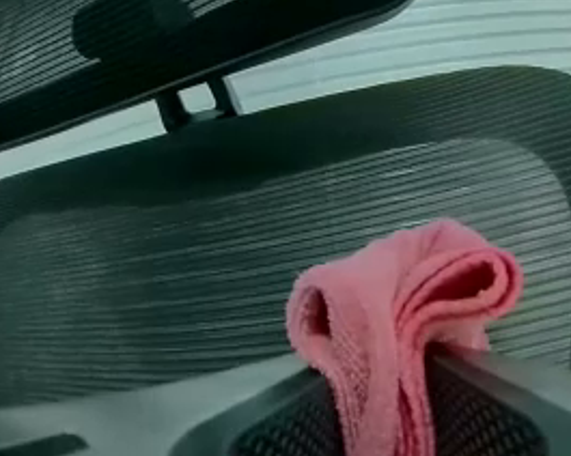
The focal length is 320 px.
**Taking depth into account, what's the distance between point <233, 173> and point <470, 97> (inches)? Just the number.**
5.6

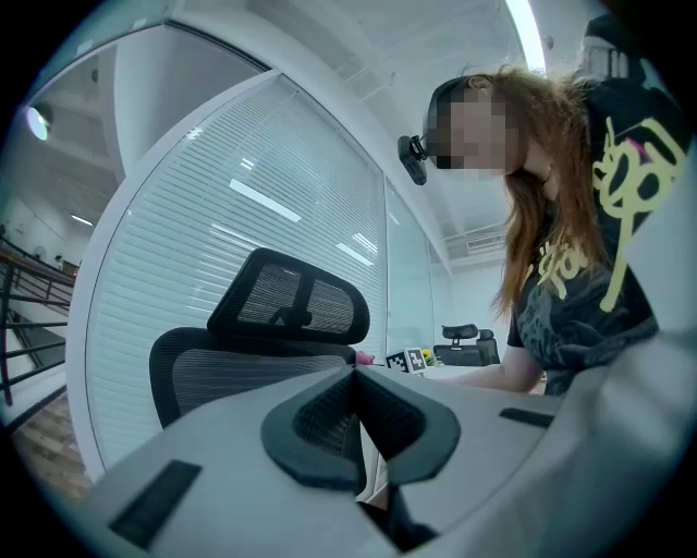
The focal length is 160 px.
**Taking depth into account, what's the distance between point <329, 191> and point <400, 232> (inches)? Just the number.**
29.7

